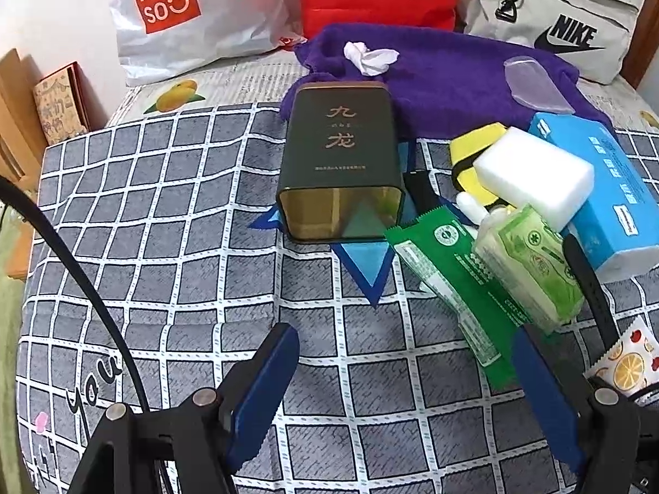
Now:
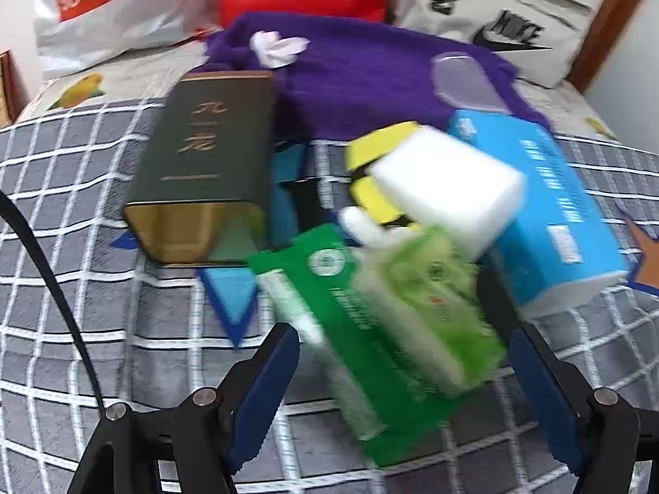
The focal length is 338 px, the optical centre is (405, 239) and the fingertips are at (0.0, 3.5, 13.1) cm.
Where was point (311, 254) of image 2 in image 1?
[436, 229]
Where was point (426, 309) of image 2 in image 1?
[530, 265]
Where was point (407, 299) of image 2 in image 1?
[516, 257]
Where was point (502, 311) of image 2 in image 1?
[583, 269]
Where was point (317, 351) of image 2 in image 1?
[445, 302]
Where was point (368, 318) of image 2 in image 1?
[485, 275]
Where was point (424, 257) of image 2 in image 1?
[525, 227]
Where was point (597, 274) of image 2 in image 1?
[653, 245]
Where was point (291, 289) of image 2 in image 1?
[420, 256]
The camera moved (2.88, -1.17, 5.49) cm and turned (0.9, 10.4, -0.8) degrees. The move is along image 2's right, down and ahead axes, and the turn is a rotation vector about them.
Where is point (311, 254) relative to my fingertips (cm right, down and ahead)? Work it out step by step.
Same point in image 1: (436, 229)
Lens distortion: small
Corrected for the turn = (436, 229) rotated by (-0.9, -10.4, 0.8) degrees = (375, 234)
Shift in x = 375 - 311 = 64 px
Pixels from centre = 375 - 405 = -30 px
Depth = (focal length * move right - pixels from centre * move ahead) / shift = (338 * 2.88 - (-30) * 5.49) / 64 = (973.44 - (-164.7)) / 64 = 1138.14 / 64 = 17.8 cm
Right of the camera ~ -5.1 cm
Down from the camera ~ 0.8 cm
From the fingertips = (right, down, depth) - fingertips = (-5.1, 0.8, 17.8) - (0.0, 3.5, 13.1) = (-5.1, -2.7, 4.7) cm
Between the fingers? no
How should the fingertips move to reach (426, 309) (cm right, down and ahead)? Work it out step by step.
Same point in image 1: (530, 265)
Lens distortion: small
Corrected for the turn = (530, 265) rotated by (-0.9, -10.4, 0.8) degrees = (464, 270)
Shift in y = 270 - 309 = -39 px
Pixels from centre = 270 - 239 = 31 px
Depth = (focal length * move down - pixels from centre * move ahead) / shift = (338 * (-1.17) - 31 * 5.49) / (-39) = (-395.46 - 170.19) / (-39) = -565.65 / (-39) = 14.5 cm
Right of the camera = (x - centre x) * depth / focal length = (426 - 405) * 14.5 / 338 = 0.9 cm
Down from the camera = (y - centre y) * depth / focal length = (309 - 239) * 14.5 / 338 = 3.0 cm
From the fingertips = (right, down, depth) - fingertips = (0.9, 3.0, 14.5) - (0.0, 3.5, 13.1) = (0.9, -0.5, 1.4) cm
Between the fingers? maybe
